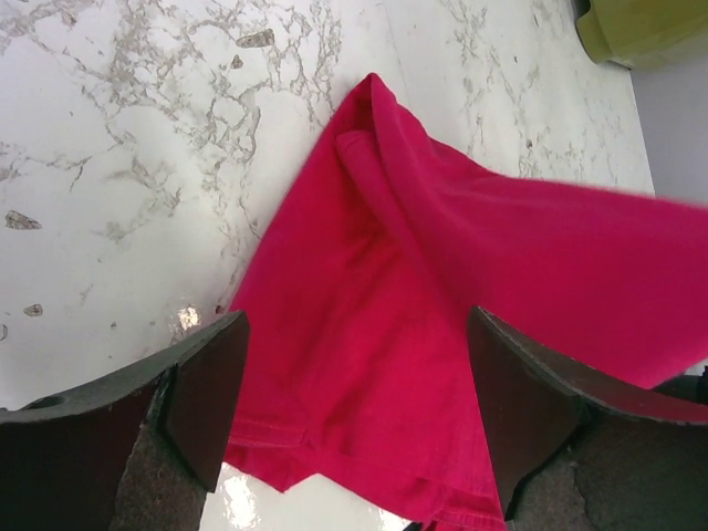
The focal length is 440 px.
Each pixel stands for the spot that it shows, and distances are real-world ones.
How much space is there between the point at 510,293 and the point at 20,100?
0.218 metres

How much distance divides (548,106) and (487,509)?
38.4 cm

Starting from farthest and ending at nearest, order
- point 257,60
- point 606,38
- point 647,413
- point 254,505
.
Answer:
point 606,38, point 257,60, point 254,505, point 647,413

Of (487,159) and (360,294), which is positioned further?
(487,159)

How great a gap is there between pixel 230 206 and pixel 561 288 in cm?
16.3

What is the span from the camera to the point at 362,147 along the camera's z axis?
252 mm

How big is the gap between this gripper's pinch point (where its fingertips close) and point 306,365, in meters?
0.082

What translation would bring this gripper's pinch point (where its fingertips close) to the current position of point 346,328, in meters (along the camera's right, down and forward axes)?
(-0.006, 0.015, 0.091)

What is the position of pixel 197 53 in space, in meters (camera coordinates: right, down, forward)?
(-0.080, -0.105, 0.212)

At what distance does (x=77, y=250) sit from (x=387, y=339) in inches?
6.39

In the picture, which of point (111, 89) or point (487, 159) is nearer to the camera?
point (111, 89)

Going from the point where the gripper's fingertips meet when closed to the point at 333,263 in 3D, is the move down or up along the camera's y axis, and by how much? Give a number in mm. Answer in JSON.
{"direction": "up", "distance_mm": 20}

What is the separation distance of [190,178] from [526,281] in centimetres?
16.5

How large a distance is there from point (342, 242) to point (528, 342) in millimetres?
150

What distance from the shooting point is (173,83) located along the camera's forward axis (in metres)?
0.203

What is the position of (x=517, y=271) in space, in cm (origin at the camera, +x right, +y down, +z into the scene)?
(7.4, 0.2, 20.5)

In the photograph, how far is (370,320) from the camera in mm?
251

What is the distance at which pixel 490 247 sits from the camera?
0.699 ft

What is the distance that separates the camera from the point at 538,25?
457mm

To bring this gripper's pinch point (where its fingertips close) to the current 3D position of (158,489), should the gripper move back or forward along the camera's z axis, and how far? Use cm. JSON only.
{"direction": "back", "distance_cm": 6.5}

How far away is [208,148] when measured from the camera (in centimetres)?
21.0

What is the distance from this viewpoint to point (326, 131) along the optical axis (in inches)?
10.03

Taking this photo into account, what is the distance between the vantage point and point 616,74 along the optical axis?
59.7 centimetres

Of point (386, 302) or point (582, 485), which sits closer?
point (582, 485)

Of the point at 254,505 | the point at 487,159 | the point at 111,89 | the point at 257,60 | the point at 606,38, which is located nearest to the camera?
the point at 111,89

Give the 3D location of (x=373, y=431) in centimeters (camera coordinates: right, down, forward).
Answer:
(0.7, 9.2, 24.0)

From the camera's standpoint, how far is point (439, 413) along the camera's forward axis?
0.270m
